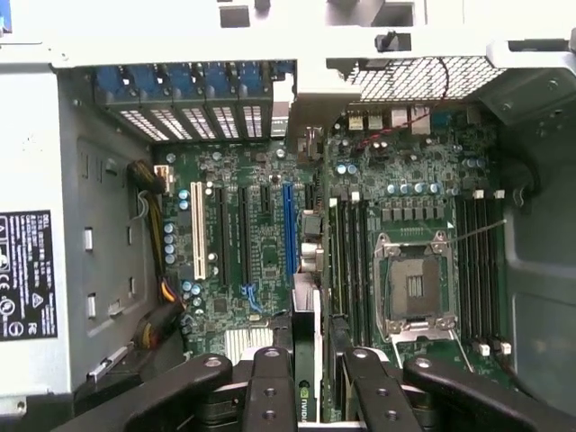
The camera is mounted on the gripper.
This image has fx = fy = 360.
Camera distance of pixel (386,274)? ~331 mm.
Can you tell how far pixel (58,308) is from the camera? ~178 mm.
closer one? the motherboard at (261,260) / pixel (76,256)
If something is missing from the image, reply unknown. Pixel (76,256).
